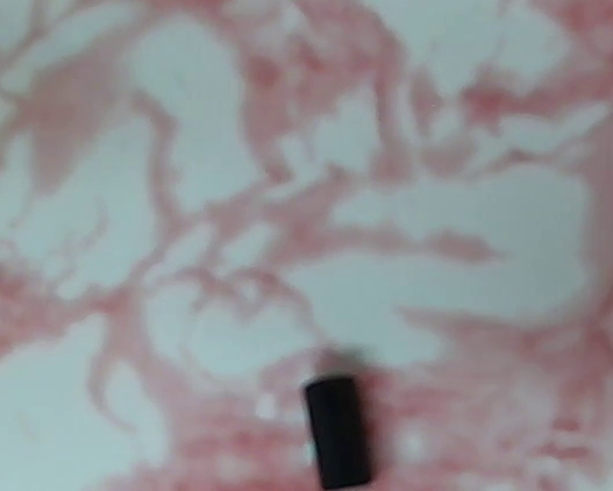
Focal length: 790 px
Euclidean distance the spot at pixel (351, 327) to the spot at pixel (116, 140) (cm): 11.4
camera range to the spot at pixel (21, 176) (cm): 29.0
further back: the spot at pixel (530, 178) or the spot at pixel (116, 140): spot at pixel (116, 140)
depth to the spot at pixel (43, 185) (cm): 28.3
